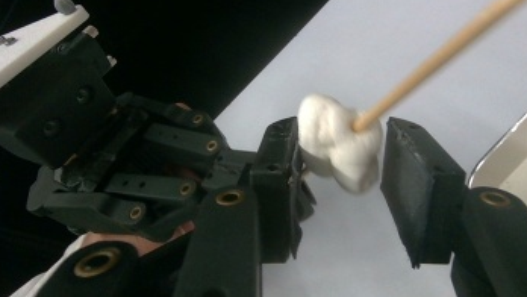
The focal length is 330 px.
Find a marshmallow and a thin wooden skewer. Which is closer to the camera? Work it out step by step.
Marshmallow: pixel (338, 143), depth ≈ 10.6 cm
Thin wooden skewer: pixel (461, 34), depth ≈ 23.3 cm
Compare the depths: 10.6 < 23.3
Answer: marshmallow
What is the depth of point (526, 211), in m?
0.066
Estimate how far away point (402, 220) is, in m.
0.090
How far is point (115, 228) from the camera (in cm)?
15.9
